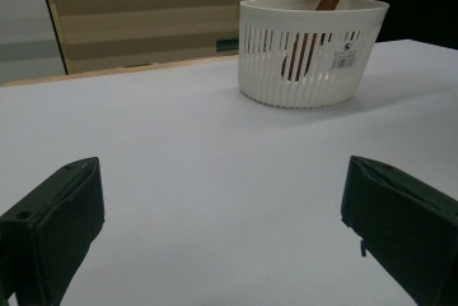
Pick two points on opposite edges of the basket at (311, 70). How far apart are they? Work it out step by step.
Actual size ≈ 13.6 cm
Edges: (239, 54), (369, 54)
Size in the image = 369 − 239 = 130 px
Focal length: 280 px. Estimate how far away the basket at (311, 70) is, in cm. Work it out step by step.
Depth = focal length × actual size / size in the image = 280 × 13.6 / 130 = 29.3 cm
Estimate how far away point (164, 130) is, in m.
0.276
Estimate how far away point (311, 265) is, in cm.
15.0
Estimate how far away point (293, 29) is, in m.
0.262
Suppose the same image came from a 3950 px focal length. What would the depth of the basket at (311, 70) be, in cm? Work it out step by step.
Depth = focal length × actual size / size in the image = 3950 × 13.6 / 130 = 413.2 cm
